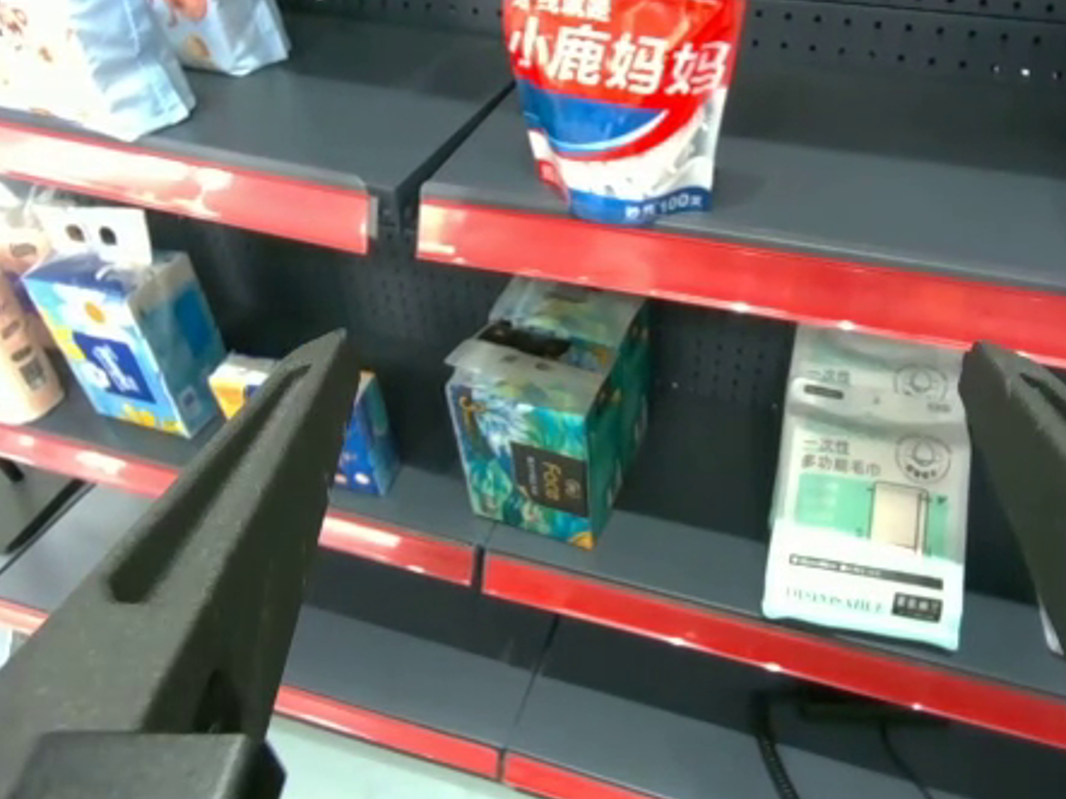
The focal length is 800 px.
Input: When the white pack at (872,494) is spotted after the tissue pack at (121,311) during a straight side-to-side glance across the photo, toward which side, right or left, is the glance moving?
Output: right
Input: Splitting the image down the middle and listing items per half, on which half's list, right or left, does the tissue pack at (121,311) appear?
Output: left
